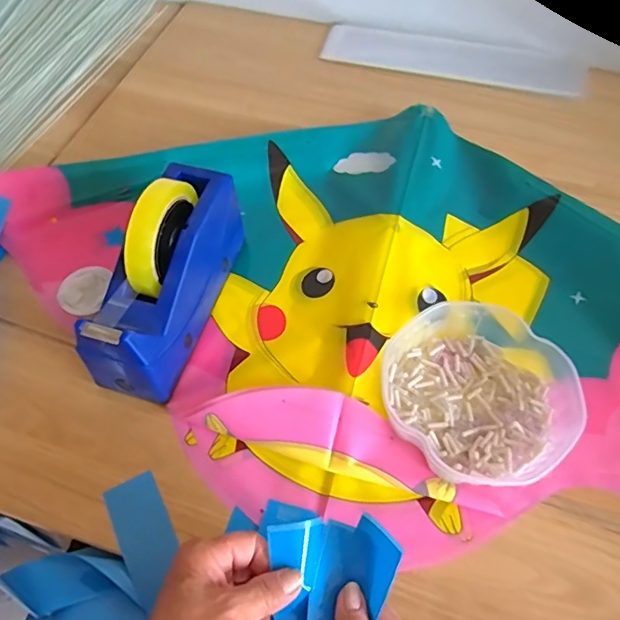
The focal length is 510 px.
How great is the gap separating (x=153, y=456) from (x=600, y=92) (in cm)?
73.2

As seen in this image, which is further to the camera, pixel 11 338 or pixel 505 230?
pixel 505 230

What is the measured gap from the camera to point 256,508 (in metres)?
0.402

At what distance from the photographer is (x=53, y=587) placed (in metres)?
0.374

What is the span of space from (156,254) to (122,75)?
0.438 m

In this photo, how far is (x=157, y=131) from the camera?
669 mm

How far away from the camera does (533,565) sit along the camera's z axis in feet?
1.257

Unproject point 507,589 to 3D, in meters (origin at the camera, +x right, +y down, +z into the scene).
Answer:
(0.144, 0.205, 0.374)

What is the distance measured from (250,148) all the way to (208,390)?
11.79 inches

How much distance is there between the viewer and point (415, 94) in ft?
2.381

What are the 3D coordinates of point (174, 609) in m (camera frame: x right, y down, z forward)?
(-0.074, 0.165, 0.280)

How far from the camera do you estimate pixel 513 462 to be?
0.409m

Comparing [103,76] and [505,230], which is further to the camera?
[103,76]

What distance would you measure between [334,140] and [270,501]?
16.68 inches

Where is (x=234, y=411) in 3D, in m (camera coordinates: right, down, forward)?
(-0.062, 0.083, 0.420)

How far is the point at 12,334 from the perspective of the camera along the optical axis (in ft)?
1.609

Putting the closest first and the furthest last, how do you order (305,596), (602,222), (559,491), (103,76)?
(305,596)
(559,491)
(602,222)
(103,76)

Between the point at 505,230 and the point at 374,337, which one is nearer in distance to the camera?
the point at 374,337

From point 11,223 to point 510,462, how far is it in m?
0.533

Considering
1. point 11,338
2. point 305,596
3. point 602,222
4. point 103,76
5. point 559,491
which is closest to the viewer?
point 305,596

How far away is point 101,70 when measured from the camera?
74.9 centimetres

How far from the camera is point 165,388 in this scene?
0.432 meters

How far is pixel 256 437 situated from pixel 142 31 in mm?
693
